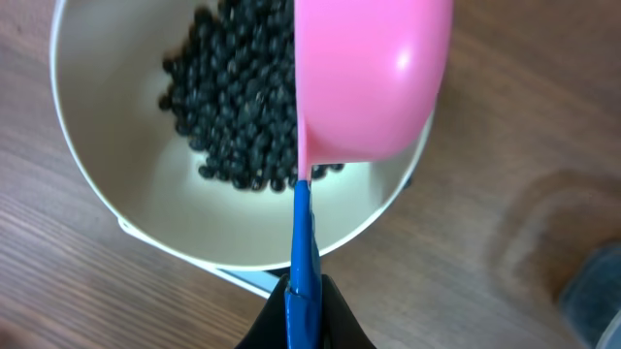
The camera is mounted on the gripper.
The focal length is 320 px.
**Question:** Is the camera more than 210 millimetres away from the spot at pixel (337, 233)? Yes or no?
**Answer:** no

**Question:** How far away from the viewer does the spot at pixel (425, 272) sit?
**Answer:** 255 millimetres

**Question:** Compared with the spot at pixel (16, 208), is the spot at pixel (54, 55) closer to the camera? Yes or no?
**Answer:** yes

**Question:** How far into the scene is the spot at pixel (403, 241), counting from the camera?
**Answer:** 251 millimetres

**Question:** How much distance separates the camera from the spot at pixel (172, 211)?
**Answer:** 171 millimetres

